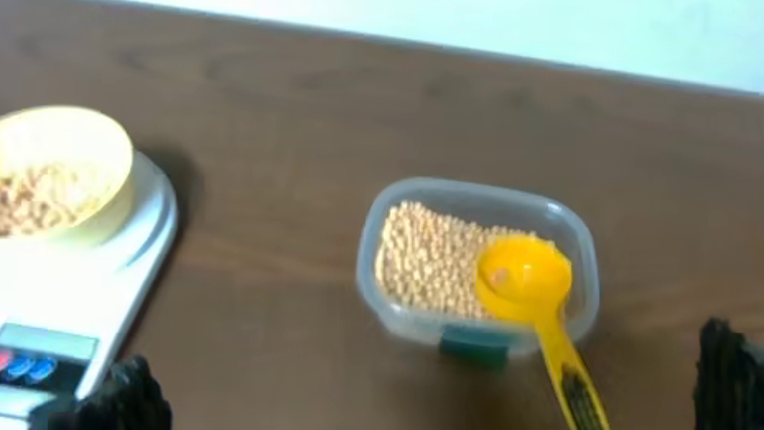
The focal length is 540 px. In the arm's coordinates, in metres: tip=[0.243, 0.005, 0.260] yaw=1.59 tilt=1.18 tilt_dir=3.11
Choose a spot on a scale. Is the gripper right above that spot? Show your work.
Scale: pixel (12, 320)
Spot straight below the gripper: below the image
Error right in the image ≈ -0.236 m
Error up in the image ≈ 0.139 m
Image right, in the arm's axes = (cos(yaw), sin(yaw)) = (cos(1.59), sin(1.59)) = (-0.019, 1.000)
Image up, in the arm's axes = (-sin(yaw), cos(yaw)) = (-1.000, -0.019)
Move = error right × image right + error up × image up = -0.236 × (-0.019, 1.000) + 0.139 × (-1.000, -0.019) = (-0.135, -0.239) m
Goal = tip + move = (0.243, 0.005) + (-0.135, -0.239) = (0.108, -0.234) m
Length of the move = √((-0.135)² + (-0.239)²) = 0.274 m
Lined up (within 0.02 m)? 0.274 ≥ 0.02, so no
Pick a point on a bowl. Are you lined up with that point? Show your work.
Bowl: pixel (38, 135)
Spot straight below the gripper: below the image
Error right in the image ≈ -0.253 m
Error up in the image ≈ 0.257 m
Image right, in the arm's axes = (cos(yaw), sin(yaw)) = (cos(1.59), sin(1.59)) = (-0.019, 1.000)
Image up, in the arm's axes = (-sin(yaw), cos(yaw)) = (-1.000, -0.019)
Move = error right × image right + error up × image up = -0.253 × (-0.019, 1.000) + 0.257 × (-1.000, -0.019) = (-0.252, -0.258) m
Goal = tip + move = (0.243, 0.005) + (-0.252, -0.258) = (-0.009, -0.253) m
Length of the move = √((-0.252)² + (-0.258)²) = 0.361 m
Lined up (within 0.02 m)? 0.361 ≥ 0.02, so no
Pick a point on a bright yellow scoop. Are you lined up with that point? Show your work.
Bright yellow scoop: pixel (524, 275)
Spot straight below the gripper: below the image
Error right in the image ≈ 0.099 m
Error up in the image ≈ 0.174 m
Image right, in the arm's axes = (cos(yaw), sin(yaw)) = (cos(1.59), sin(1.59)) = (-0.019, 1.000)
Image up, in the arm's axes = (-sin(yaw), cos(yaw)) = (-1.000, -0.019)
Move = error right × image right + error up × image up = 0.099 × (-0.019, 1.000) + 0.174 × (-1.000, -0.019) = (-0.176, 0.096) m
Goal = tip + move = (0.243, 0.005) + (-0.176, 0.096) = (0.067, 0.101) m
Length of the move = √((-0.176)² + 0.096²) = 0.200 m
Lined up (within 0.02 m)? 0.200 ≥ 0.02, so no
